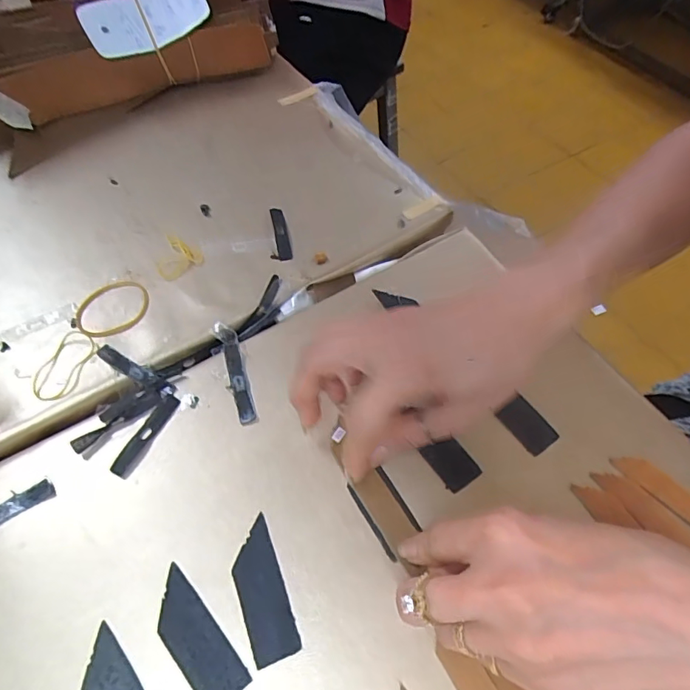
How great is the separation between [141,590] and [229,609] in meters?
0.045

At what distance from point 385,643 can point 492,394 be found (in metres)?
0.131

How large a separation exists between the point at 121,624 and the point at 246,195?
30.2 centimetres

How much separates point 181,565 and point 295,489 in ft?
0.224

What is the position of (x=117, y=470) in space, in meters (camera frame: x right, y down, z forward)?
(-0.128, 0.071, 0.275)

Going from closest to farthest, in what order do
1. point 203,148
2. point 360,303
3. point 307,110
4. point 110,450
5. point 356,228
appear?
point 110,450
point 360,303
point 356,228
point 203,148
point 307,110

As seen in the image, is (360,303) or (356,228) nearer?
(360,303)

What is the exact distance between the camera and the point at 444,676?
22.8 cm

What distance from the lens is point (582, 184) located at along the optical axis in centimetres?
161.1

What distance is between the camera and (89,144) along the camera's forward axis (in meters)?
0.412

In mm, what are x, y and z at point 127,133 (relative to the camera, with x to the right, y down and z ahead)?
(-185, -180, 417)

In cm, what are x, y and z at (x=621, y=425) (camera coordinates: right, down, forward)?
(16.6, 4.8, 29.4)

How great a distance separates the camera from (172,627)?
235 millimetres

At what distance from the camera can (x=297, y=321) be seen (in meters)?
0.336

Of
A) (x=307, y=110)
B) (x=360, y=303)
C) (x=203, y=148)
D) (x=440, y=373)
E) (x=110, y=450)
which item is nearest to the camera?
(x=440, y=373)

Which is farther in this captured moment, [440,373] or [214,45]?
[214,45]

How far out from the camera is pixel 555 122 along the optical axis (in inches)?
66.71

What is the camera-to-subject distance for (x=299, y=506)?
26.7cm

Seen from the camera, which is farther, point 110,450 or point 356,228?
point 356,228

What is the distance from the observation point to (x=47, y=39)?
0.398 m

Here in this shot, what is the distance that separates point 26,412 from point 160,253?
5.37 inches

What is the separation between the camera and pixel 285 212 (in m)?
0.386

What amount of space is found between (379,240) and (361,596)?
0.794ft
